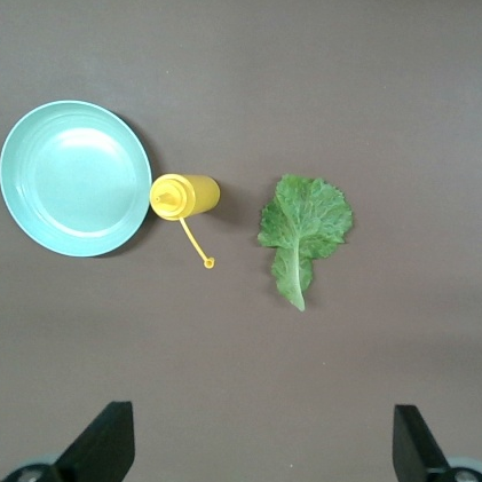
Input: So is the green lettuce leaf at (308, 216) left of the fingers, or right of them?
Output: right
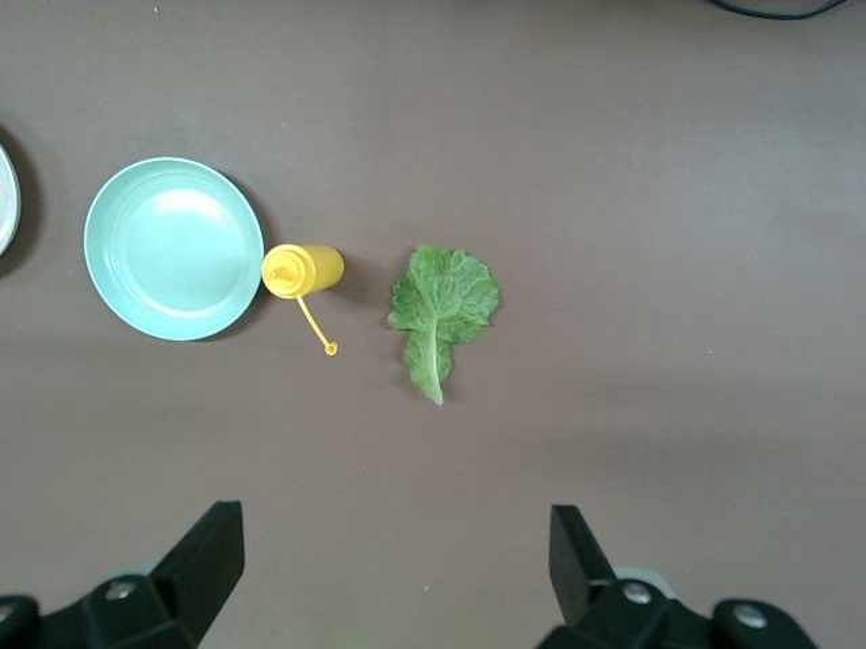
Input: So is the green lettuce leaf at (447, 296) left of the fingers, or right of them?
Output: right
